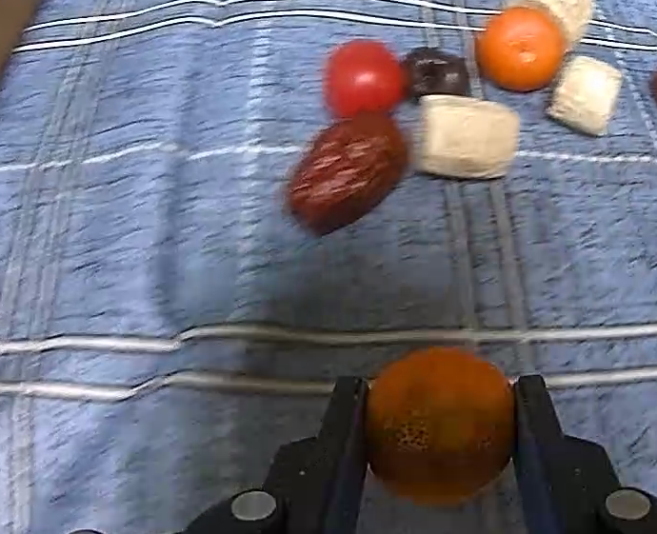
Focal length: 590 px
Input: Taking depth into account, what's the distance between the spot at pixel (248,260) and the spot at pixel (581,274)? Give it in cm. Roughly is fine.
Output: about 11 centimeters
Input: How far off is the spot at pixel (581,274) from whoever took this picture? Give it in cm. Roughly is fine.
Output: about 17 centimeters
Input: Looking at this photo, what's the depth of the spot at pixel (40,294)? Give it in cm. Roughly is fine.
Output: about 17 centimeters
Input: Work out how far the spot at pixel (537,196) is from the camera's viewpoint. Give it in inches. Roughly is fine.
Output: about 7 inches
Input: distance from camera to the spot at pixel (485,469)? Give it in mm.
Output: about 101 millimeters
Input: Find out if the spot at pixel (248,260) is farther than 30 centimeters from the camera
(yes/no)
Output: no
